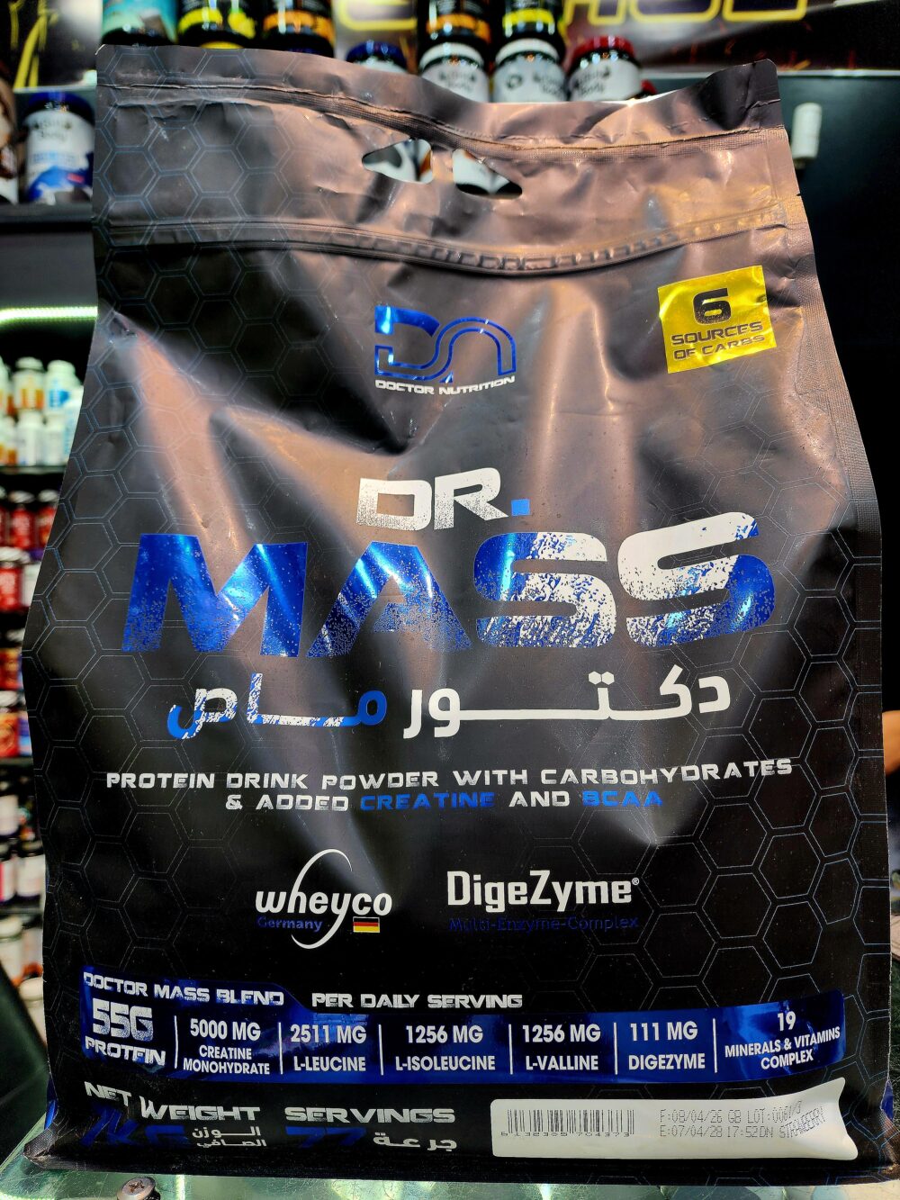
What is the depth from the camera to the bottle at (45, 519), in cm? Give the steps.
Edges: (49, 489), (41, 549)
True size across the line of sight ≈ 14.1 cm
Apparent size = √((49 - 41)² + (549 - 489)²) = 61 px
Focal length ≈ 800 px
Depth = focal length × true size / apparent size = 800 × 14.1 / 61 = 184.9 cm
